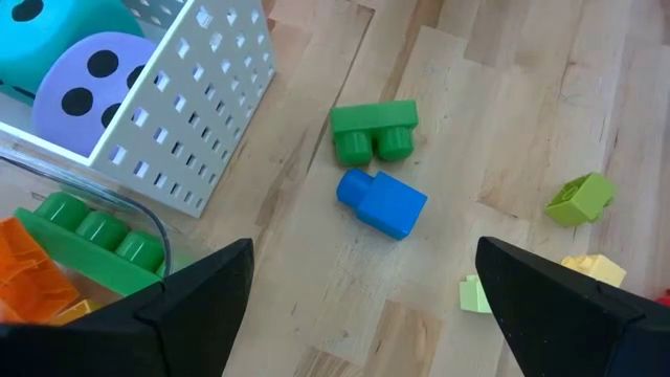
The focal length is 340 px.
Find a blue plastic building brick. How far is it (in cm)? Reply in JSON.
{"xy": [387, 203], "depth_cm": 22.9}
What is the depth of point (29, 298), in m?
0.201
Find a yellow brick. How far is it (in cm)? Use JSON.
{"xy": [594, 266], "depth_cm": 22.2}
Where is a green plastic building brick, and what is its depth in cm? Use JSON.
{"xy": [380, 124], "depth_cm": 24.4}
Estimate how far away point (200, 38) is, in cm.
17.4
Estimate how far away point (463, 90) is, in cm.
28.8
